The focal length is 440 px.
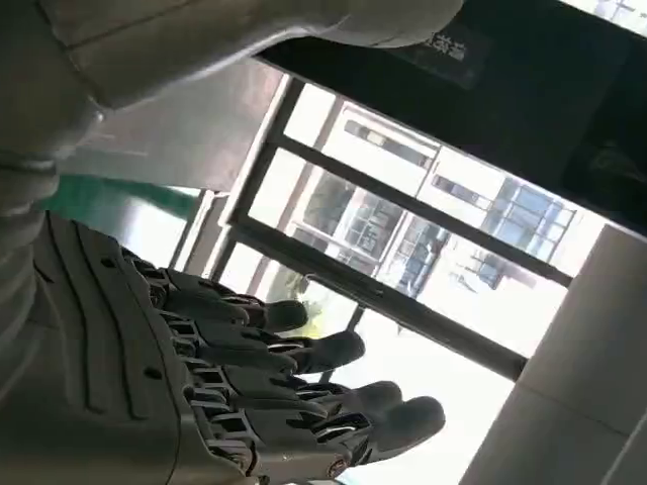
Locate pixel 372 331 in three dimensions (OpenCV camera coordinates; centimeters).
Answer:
(34.6, 62.5, 304.4)

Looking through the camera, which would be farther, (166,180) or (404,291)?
(404,291)

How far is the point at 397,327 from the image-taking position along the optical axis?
2.991m

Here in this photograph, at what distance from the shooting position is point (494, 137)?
393mm

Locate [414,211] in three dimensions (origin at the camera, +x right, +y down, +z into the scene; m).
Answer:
(0.606, -0.203, 2.865)

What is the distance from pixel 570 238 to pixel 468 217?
2.107 feet

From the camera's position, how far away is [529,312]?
277.7 centimetres

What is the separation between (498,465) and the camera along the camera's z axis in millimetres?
2584

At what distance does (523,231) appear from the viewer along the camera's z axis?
275.9 cm

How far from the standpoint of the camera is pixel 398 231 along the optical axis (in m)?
2.924

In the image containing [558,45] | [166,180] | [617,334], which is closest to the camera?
[558,45]

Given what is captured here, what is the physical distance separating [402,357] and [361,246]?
82.5 centimetres

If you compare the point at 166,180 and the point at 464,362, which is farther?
the point at 464,362

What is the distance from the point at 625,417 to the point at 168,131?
2.802 m

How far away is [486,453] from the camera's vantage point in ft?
8.545

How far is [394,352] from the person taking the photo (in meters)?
3.021

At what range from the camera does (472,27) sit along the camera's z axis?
0.387m

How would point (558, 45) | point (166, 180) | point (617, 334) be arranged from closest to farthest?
point (558, 45) < point (166, 180) < point (617, 334)

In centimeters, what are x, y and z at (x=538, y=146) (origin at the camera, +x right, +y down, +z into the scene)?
(19.5, -8.8, 38.7)

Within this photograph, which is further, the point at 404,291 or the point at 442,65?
the point at 404,291

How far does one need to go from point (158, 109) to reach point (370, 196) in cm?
246.6

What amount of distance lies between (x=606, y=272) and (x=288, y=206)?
6.528 feet

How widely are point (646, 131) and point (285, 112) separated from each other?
269.8cm
